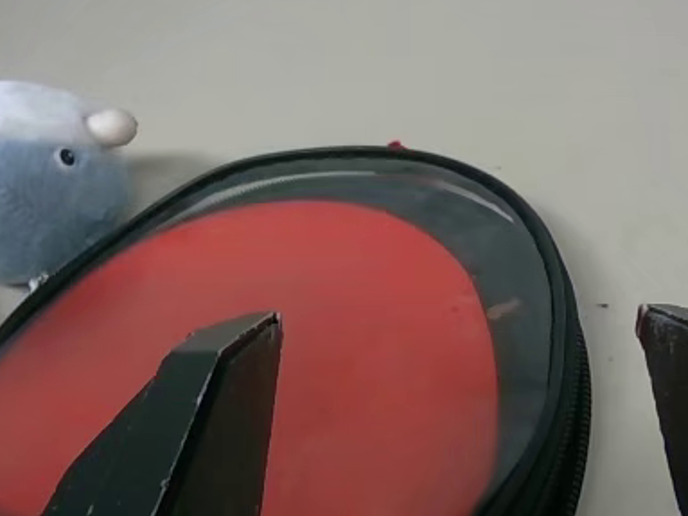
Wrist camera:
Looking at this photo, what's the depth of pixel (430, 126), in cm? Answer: It's 25.9 centimetres away.
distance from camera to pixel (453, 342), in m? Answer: About 0.172 metres from the camera.
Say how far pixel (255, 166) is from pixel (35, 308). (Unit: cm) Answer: Roughly 8.8 centimetres.
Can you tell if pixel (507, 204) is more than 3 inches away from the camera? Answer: yes
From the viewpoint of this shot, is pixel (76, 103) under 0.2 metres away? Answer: no
